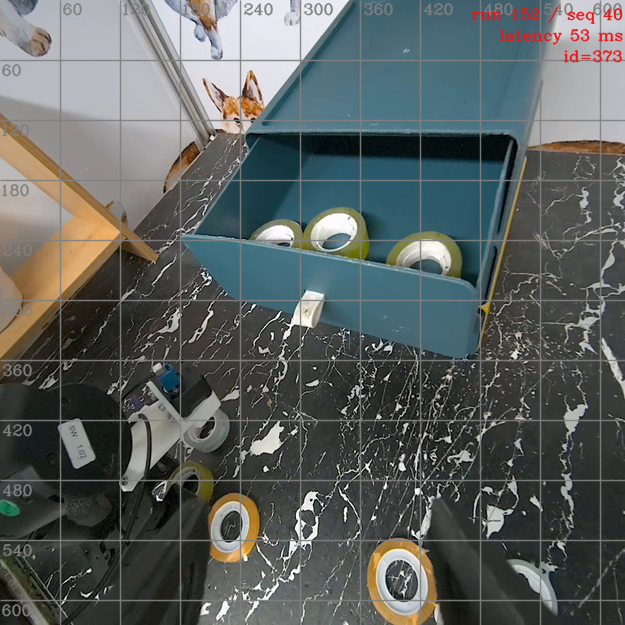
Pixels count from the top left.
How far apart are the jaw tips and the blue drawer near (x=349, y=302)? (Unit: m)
0.129

